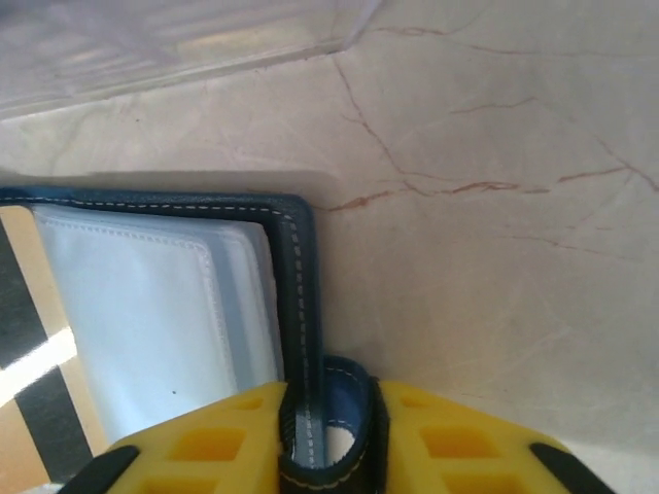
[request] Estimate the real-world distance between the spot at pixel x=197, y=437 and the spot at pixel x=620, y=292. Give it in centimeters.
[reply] roughly 8.0 cm
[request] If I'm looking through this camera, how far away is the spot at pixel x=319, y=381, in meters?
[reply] About 0.093 m from the camera.
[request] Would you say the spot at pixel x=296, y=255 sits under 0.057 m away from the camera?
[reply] No.
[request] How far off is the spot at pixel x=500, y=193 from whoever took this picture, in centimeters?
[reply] About 7.3 cm.
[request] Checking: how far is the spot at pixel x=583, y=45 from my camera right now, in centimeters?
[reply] Estimated at 6.2 cm.
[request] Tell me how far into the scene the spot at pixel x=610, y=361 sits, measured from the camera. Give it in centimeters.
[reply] Around 8.0 cm.
